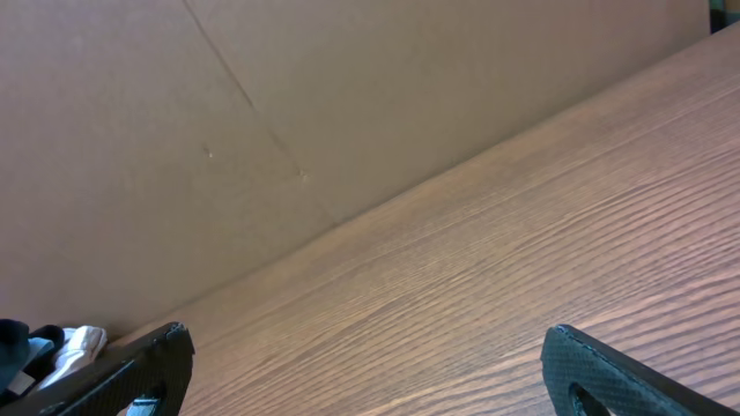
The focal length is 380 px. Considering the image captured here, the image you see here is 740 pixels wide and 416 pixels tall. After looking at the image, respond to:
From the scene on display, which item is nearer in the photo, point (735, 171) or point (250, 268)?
point (735, 171)

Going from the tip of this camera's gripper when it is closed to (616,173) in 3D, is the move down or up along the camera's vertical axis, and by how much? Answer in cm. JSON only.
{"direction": "up", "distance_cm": 6.9}

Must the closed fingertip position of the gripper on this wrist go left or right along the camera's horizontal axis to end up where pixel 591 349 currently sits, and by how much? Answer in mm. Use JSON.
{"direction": "right", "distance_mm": 46}

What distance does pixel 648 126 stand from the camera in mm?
438

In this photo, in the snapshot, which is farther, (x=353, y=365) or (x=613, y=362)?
(x=353, y=365)

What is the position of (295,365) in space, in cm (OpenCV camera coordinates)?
(-7.7, 17.2, 40.4)

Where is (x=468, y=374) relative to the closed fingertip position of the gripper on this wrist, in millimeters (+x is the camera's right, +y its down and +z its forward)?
(79, 96, 194)

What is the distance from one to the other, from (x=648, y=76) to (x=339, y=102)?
17.62 inches

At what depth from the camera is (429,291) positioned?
1.293ft

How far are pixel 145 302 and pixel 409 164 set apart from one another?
56.2 cm

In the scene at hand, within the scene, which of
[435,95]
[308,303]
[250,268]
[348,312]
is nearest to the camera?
[348,312]

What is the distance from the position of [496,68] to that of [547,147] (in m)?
0.142

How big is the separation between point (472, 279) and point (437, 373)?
0.353ft

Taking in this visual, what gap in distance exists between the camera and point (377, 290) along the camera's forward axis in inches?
17.41

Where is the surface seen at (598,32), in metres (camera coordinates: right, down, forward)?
(0.341, -0.256, 0.547)

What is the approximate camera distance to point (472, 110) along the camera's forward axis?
584 millimetres

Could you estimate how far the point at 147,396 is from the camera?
8.1cm

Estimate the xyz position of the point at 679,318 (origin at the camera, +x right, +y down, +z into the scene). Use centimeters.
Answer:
(20.6, 7.4, 24.4)

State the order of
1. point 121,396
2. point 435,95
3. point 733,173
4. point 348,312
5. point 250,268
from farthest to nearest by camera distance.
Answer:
point 250,268, point 435,95, point 348,312, point 733,173, point 121,396

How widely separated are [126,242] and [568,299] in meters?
0.670

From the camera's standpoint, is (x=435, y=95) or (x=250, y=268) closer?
(x=435, y=95)

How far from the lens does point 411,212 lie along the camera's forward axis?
56.3cm

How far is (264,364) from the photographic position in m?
0.434

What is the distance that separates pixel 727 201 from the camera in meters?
0.299

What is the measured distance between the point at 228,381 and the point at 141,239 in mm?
337

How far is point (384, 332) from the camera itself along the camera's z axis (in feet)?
1.239

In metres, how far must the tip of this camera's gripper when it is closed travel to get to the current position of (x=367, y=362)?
0.284
